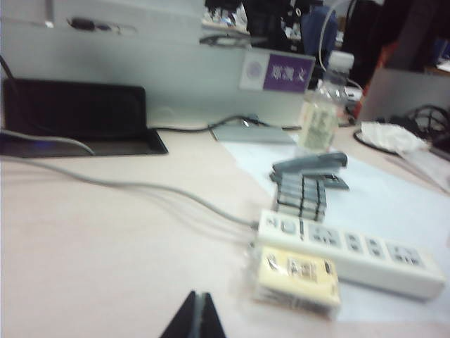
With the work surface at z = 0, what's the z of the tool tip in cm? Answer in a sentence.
I'd estimate 16.6 cm.
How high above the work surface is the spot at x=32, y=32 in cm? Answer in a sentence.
Its height is 14.7 cm.
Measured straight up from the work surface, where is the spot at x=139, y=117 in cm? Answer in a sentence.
Its height is 2.3 cm.
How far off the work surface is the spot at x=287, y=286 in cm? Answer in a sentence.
Its height is 2.8 cm.
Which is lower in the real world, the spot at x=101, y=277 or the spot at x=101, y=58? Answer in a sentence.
The spot at x=101, y=277 is lower.
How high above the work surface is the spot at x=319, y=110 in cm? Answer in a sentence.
It's 9.9 cm up.
